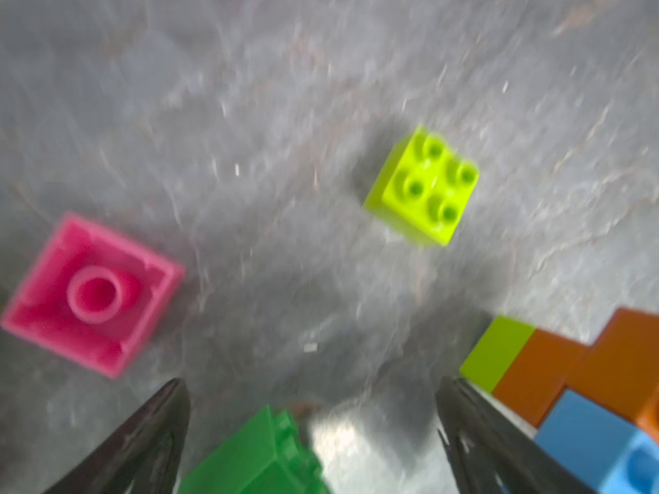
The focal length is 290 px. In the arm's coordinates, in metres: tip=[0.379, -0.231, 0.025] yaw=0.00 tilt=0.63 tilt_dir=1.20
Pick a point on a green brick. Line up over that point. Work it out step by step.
Green brick: at (258, 456)
Spot straight below the gripper: (298, 377)
Offset right in the picture: about -0.017 m
Offset up in the picture: about -0.012 m
Picture right, in the arm's axes = (cos(yaw), sin(yaw)) = (cos(0.00), sin(0.00)) = (1.000, 0.000)
Picture up, in the arm's axes = (-sin(yaw), cos(yaw)) = (0.000, 1.000)
Move = offset right * picture right + offset up * picture up = -0.017 * (1.000, 0.000) + (-0.012) * (0.000, 1.000) = (-0.017, -0.012) m
Goal = tip + move = (0.379, -0.231) + (-0.017, -0.012) = (0.362, -0.243) m
Length of the move = sqrt((-0.017)^2 + (-0.012)^2) = 0.021 m
Lined up before the move (within 0.02 m)? 0.021 >= 0.02, so no
